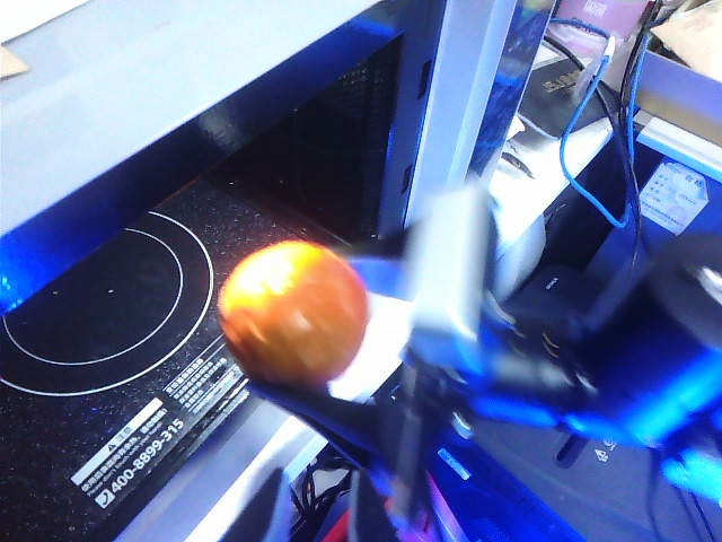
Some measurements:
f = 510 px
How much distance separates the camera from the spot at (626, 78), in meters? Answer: It's roughly 0.613 m from the lens.
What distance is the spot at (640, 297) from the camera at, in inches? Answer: 8.3 in from the camera.
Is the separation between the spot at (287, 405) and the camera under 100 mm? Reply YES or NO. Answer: NO
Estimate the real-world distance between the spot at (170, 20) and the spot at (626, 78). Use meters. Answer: Roughly 0.585 m in a straight line.
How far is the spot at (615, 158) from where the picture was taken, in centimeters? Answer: About 64.6 cm.
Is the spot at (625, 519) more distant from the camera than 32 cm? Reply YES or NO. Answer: YES
